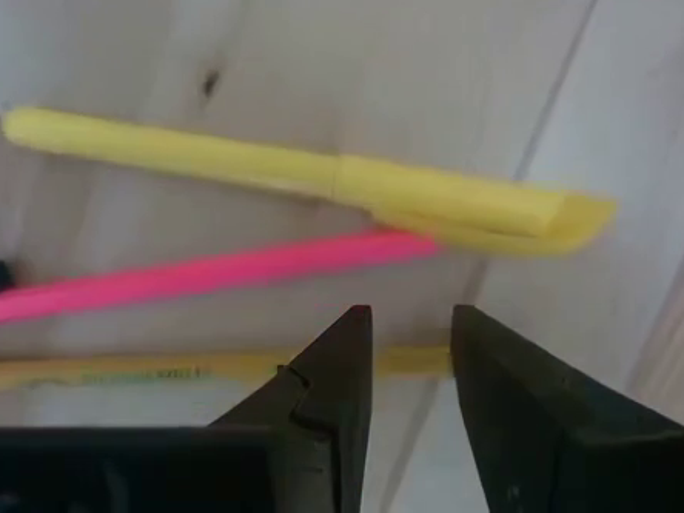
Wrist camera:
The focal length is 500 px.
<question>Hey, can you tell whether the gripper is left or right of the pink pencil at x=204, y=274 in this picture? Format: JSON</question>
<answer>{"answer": "right"}</answer>
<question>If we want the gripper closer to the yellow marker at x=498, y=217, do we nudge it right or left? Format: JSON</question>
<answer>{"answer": "right"}</answer>
